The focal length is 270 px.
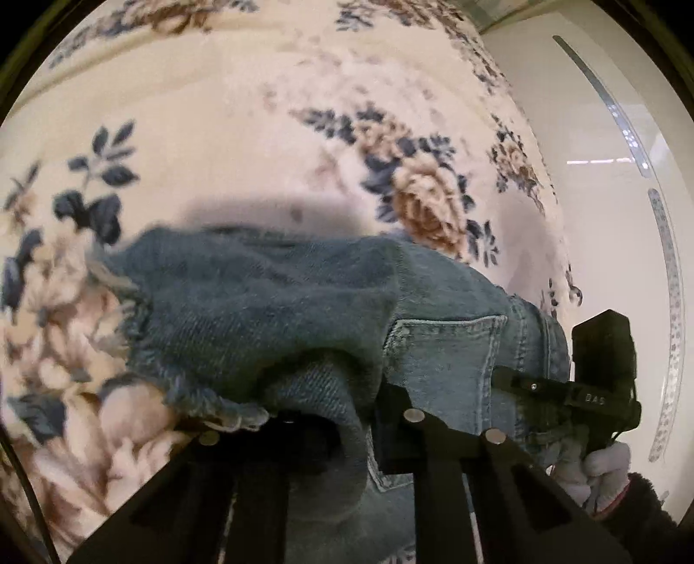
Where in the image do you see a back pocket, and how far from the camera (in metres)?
[443, 360], 0.150 metres

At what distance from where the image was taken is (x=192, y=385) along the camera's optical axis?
7.2cm

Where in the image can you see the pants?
(269, 313)

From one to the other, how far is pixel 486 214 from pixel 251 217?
237mm

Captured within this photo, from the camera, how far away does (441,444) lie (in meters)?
0.068

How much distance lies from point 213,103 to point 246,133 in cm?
3.5

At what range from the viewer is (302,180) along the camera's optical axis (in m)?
0.147

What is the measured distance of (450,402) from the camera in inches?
5.89

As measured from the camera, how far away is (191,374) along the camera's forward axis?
0.073 meters

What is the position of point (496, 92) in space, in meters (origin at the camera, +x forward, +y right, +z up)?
(0.374, 0.309, 0.426)

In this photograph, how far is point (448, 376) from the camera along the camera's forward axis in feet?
0.496

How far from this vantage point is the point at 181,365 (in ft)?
0.238

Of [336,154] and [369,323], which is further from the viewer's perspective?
[336,154]

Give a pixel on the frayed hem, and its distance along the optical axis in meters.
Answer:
[208,404], 0.070 meters

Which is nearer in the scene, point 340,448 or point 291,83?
point 340,448

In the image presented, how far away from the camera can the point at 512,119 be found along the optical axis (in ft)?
1.258

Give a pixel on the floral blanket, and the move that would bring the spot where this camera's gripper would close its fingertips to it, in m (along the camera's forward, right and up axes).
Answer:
(243, 130), offset (-0.001, -0.063, 0.133)

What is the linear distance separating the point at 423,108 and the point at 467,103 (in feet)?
0.441

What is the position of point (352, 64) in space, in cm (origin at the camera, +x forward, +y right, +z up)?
(18.1, 0.3, 21.5)

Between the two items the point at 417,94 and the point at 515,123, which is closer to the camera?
the point at 417,94

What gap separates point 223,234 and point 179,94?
11.0 cm
